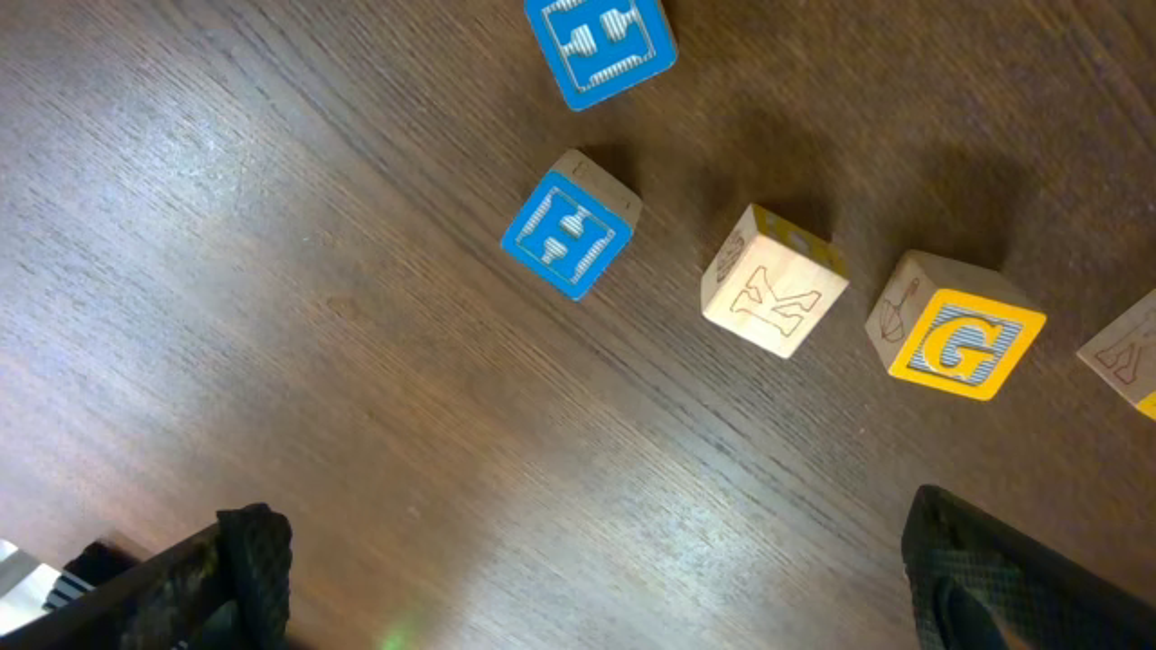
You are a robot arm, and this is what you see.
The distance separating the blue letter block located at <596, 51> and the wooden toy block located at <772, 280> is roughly 0.08 m.
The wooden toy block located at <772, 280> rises 0.03 m from the work surface.
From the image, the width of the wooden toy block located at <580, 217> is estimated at 0.03 m.
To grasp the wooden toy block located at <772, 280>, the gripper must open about 0.04 m.
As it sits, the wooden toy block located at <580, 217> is 0.03 m tall.
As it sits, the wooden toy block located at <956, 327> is 0.03 m tall.
